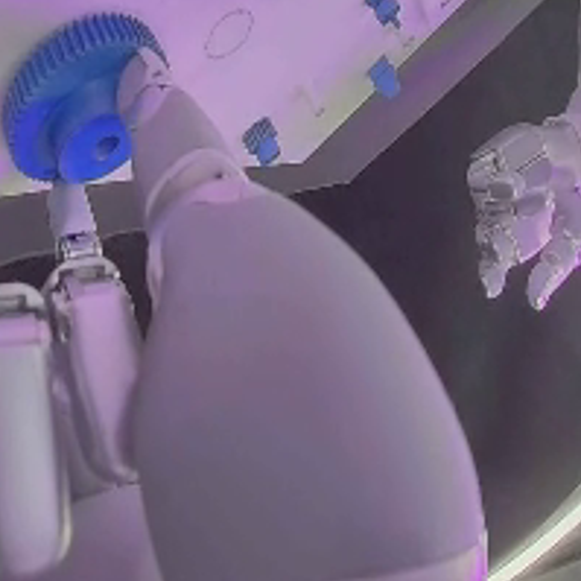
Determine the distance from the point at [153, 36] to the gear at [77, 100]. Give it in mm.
33

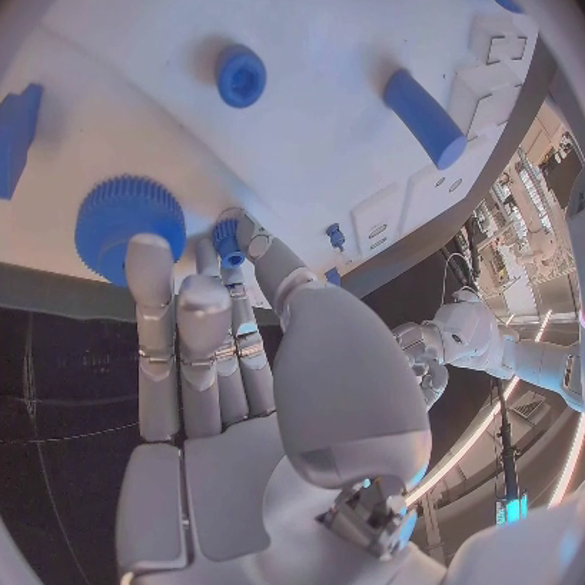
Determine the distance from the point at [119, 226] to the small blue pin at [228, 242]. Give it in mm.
64

